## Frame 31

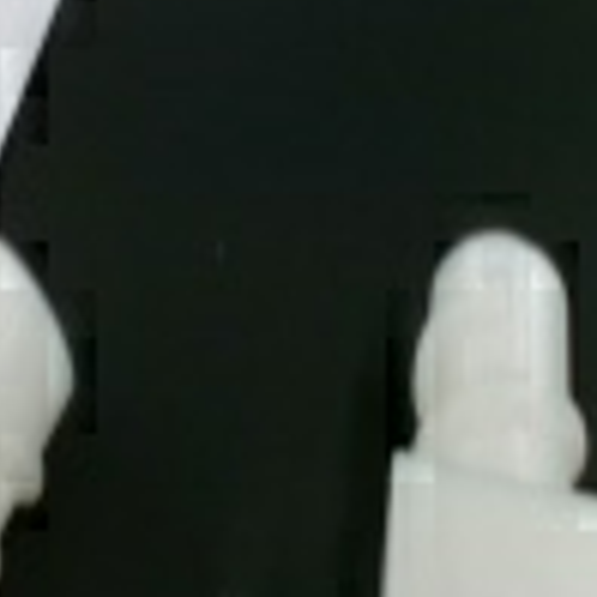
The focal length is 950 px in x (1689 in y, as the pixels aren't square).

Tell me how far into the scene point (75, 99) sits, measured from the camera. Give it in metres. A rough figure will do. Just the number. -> 0.17
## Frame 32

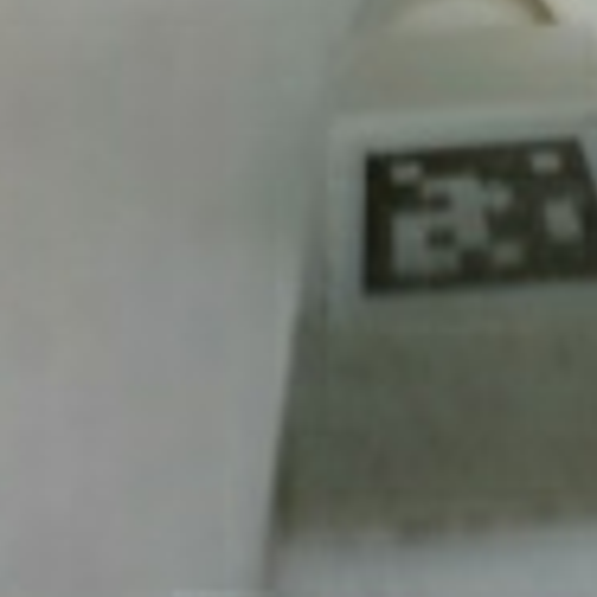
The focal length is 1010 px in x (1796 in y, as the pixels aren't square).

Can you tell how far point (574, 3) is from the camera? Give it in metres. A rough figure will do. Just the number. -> 0.11
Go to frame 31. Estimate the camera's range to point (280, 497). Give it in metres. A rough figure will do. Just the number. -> 0.15
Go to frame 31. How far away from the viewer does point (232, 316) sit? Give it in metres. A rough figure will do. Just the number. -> 0.16
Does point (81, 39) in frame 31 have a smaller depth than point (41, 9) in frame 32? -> no
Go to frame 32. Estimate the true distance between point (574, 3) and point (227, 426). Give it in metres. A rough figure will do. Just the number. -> 0.07
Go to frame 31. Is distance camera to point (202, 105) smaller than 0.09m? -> no
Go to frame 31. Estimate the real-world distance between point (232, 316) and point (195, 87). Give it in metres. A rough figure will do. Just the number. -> 0.03
